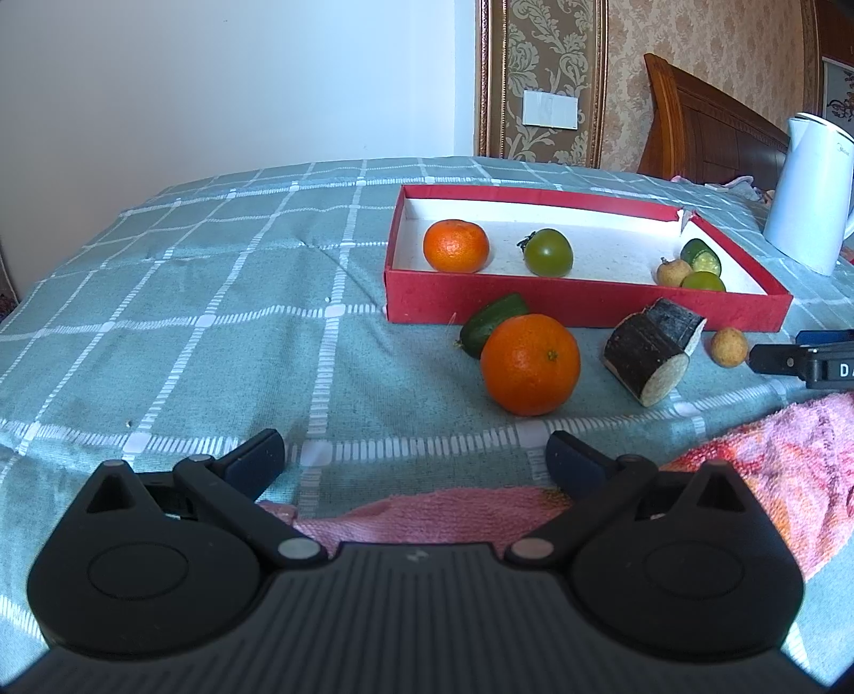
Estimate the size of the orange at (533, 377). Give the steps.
Real size ≈ 4.2 cm
Edges: (518, 316), (543, 414)
Size in pixels = √((543 - 518)² + (414 - 316)²) = 101 px
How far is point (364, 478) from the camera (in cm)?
14.3
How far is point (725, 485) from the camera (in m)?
0.070
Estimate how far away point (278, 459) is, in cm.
13.4
